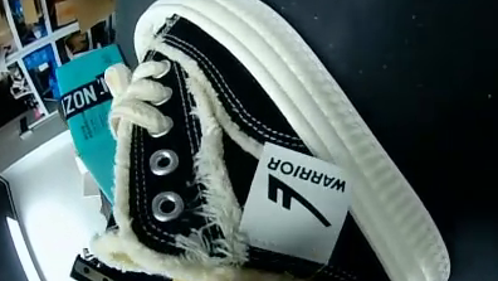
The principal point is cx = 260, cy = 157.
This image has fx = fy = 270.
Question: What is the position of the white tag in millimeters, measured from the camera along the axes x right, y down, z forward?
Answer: (10, 12, 93)

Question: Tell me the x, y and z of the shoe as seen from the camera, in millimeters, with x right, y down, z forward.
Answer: (-17, -36, 108)

